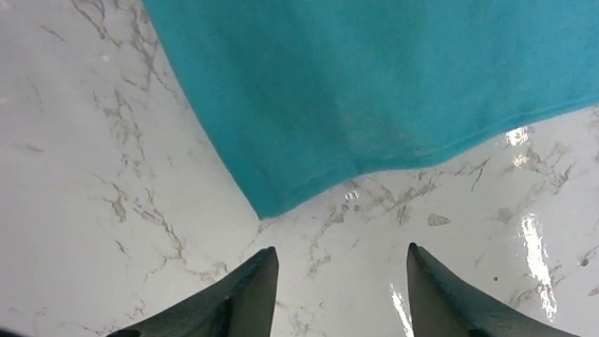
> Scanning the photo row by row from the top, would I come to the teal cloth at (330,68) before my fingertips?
Yes.
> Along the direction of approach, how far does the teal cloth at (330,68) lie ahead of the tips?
Approximately 5.4cm.
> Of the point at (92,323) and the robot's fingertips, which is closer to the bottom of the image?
The point at (92,323).
